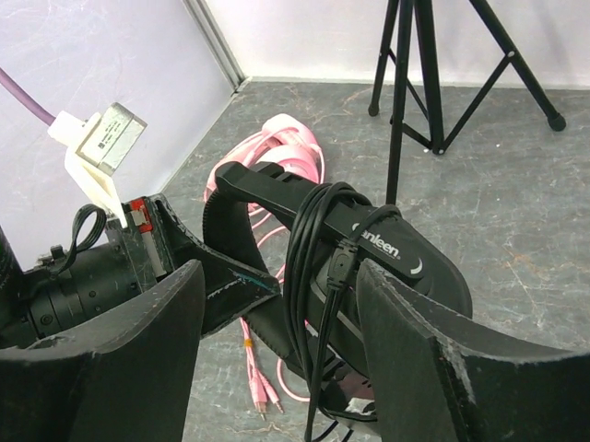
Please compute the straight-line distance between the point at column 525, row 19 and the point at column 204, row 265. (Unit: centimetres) Around 58.1 centimetres
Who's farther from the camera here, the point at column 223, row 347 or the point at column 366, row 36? The point at column 366, row 36
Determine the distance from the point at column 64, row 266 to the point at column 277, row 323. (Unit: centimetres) Around 14.5 centimetres
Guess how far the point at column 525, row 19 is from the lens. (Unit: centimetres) Around 56.7 centimetres
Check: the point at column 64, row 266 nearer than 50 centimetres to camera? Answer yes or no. Yes
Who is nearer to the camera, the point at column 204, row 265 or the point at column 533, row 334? The point at column 204, row 265
